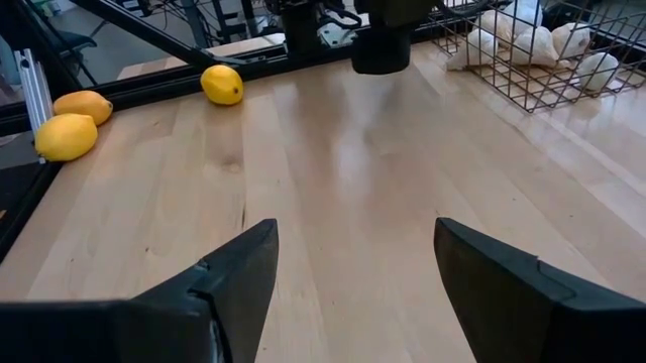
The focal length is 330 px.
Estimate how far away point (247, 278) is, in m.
0.077
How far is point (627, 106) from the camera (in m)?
0.338
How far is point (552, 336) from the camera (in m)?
0.058
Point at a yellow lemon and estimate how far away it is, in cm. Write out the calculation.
Pixel: (66, 135)
Edge pixels: (66, 114), (66, 160)
Apparent size = 160 - 114 = 46 px
True size ≈ 5.8 cm
Distance from the camera = focal length * true size / apparent size = 330 * 5.8 / 46 = 41.6 cm
